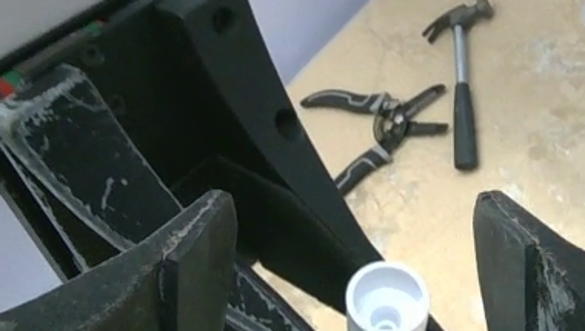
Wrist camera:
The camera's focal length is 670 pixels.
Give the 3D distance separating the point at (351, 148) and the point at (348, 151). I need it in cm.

Around 0.4 cm, point to point.

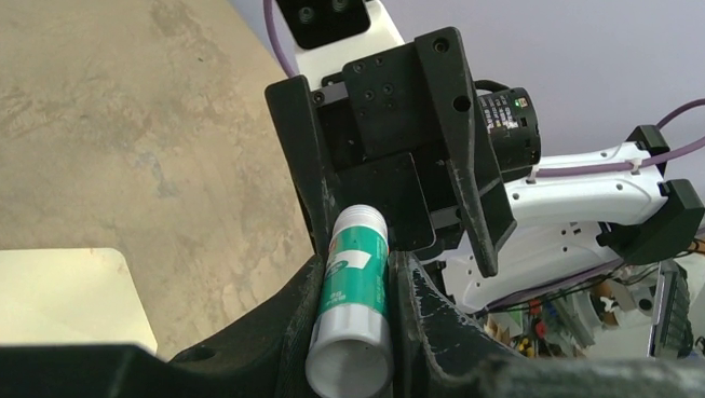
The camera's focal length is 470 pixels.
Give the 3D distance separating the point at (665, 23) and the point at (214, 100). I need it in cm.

Around 63.7 cm, point to point.

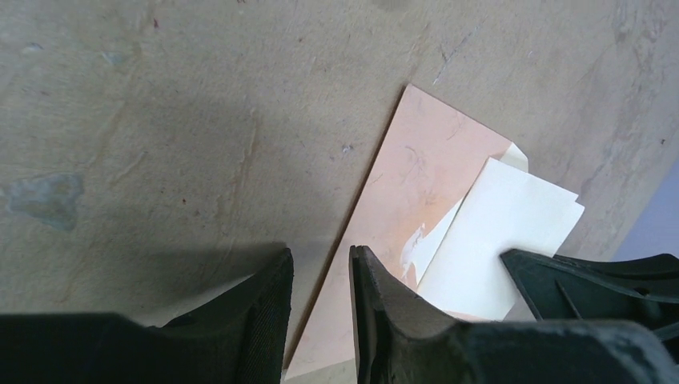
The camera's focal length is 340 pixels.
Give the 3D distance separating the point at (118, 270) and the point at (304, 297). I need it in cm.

Around 8.3 cm, point to point.

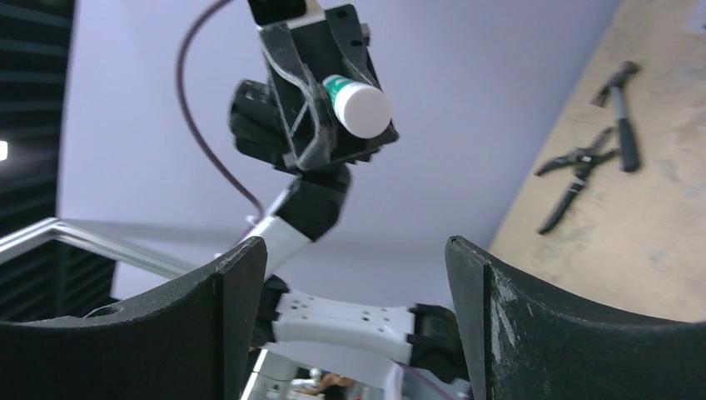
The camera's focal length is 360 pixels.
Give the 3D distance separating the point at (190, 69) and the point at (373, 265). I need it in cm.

Around 54.9 cm, point to point.

